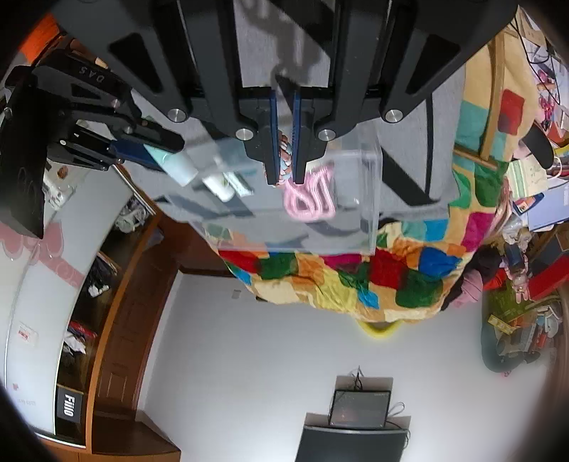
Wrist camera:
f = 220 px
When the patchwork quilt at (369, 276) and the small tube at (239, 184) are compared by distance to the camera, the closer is the small tube.
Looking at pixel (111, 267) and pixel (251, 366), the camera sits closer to pixel (111, 267).
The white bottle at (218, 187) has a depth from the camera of 0.29 m.
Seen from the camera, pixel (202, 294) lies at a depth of 2.15 m.
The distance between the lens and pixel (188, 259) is 2.22 m.
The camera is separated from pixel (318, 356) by 1.43 m.
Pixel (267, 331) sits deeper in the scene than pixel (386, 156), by 1.46 m.
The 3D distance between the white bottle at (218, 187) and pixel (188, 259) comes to 2.18 m.
